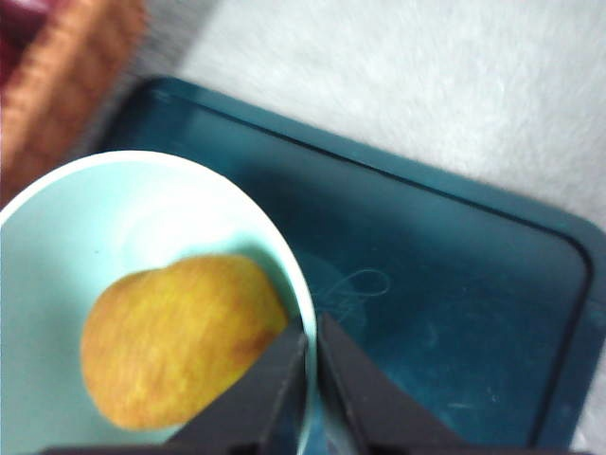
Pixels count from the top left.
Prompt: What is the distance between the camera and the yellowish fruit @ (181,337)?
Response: 12.5 cm.

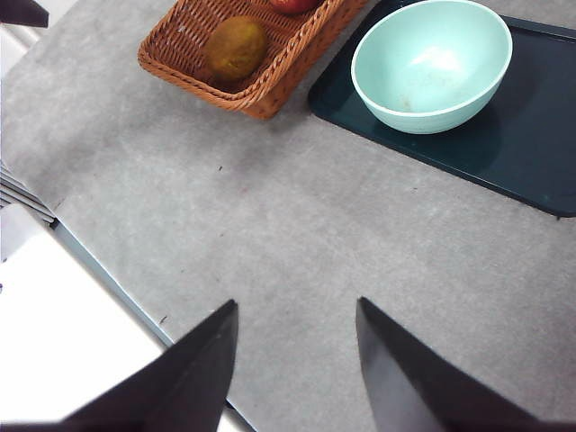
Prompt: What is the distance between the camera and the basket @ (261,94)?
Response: 36.3 cm.

